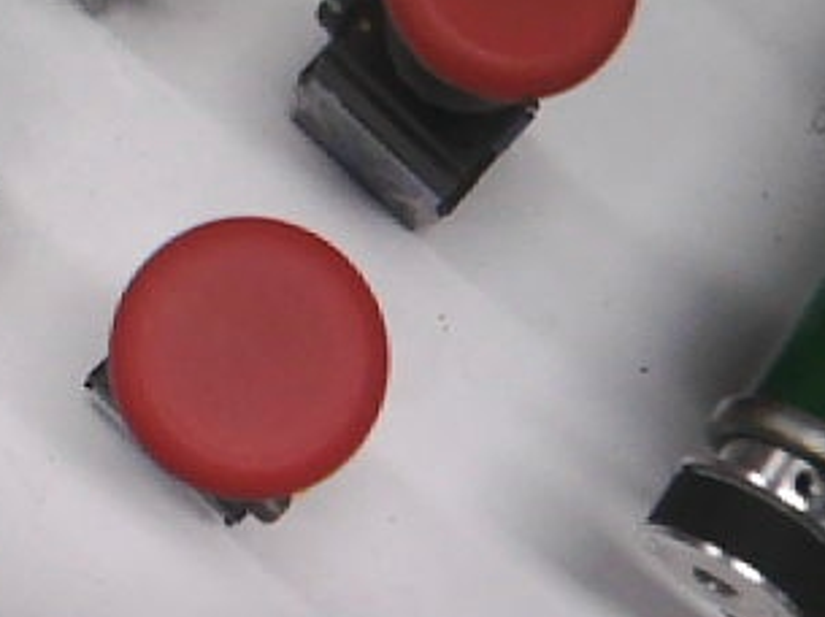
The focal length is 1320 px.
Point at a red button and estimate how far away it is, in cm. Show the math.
Location: (250, 353)
Edges: (149, 259), (350, 460)
Apparent size = √((350 − 149)² + (460 − 259)²) = 284 px
Actual size ≈ 3.8 cm
Distance from the camera = focal length × actual size ÷ apparent size = 1320 × 3.8 ÷ 284 = 17.7 cm
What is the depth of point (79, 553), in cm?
24.4
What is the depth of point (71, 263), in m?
0.248
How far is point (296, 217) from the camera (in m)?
0.255
